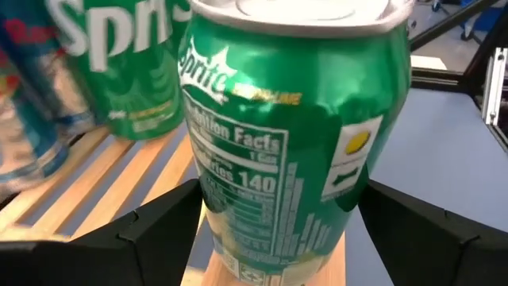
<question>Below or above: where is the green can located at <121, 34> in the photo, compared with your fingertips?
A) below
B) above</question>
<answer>B</answer>
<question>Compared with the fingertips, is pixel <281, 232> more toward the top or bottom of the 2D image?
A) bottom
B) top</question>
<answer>A</answer>
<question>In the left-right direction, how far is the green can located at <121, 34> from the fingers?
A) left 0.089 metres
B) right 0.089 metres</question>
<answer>A</answer>
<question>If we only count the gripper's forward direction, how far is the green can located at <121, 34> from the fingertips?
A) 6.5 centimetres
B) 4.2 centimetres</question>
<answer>A</answer>
